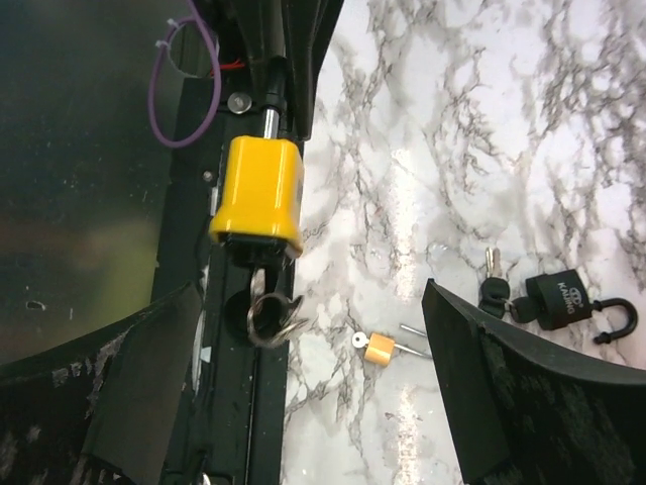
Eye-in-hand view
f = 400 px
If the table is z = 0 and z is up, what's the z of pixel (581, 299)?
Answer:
Its height is 2.6 centimetres.
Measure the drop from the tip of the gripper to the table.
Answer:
I'd estimate 28.9 centimetres.
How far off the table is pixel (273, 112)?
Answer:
Its height is 31.2 centimetres.
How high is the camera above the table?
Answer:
The camera is at 43.8 centimetres.
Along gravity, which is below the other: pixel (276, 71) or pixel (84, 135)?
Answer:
It's pixel (84, 135).
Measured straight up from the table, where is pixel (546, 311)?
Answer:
Its height is 2.7 centimetres.
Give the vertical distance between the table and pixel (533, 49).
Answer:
It's 0.0 centimetres up.
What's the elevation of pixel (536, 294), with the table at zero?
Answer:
It's 2.0 centimetres up.
